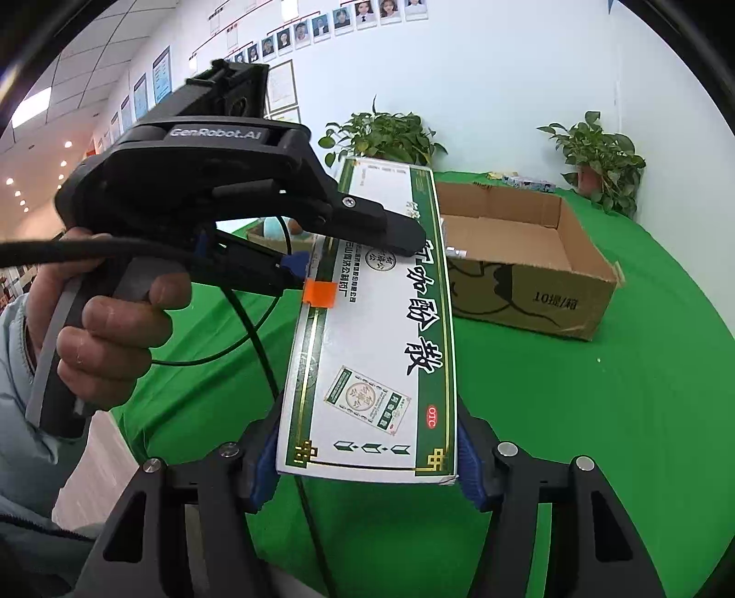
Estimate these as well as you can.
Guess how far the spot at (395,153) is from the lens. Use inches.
38.0 inches.
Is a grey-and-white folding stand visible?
No.
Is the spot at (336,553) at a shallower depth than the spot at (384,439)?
No.
